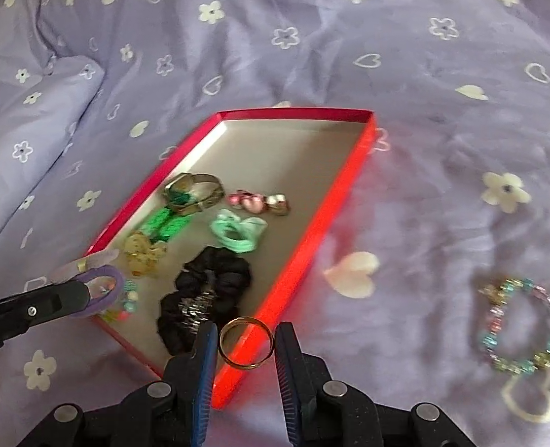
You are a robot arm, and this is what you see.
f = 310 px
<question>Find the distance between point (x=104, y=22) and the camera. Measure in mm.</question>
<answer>about 505 mm</answer>
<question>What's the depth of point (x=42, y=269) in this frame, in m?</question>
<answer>about 0.316 m</answer>
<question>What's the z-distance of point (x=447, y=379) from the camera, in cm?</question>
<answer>about 13.4 cm</answer>
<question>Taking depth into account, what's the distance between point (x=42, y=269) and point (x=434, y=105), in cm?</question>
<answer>about 50.1 cm</answer>
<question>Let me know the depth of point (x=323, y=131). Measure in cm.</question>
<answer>about 32.5 cm</answer>
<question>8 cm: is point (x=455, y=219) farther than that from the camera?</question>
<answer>yes</answer>
